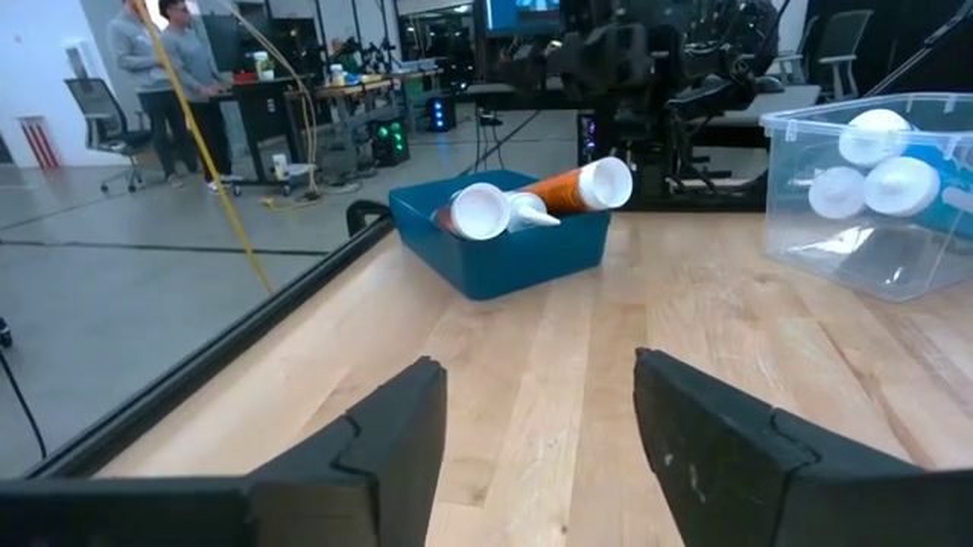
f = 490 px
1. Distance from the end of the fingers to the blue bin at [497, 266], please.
~37.9 cm
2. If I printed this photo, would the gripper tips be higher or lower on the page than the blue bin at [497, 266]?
lower
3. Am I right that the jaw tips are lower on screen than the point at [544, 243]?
yes
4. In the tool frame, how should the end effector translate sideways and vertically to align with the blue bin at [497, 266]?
left by 0.5 cm; down by 10.0 cm
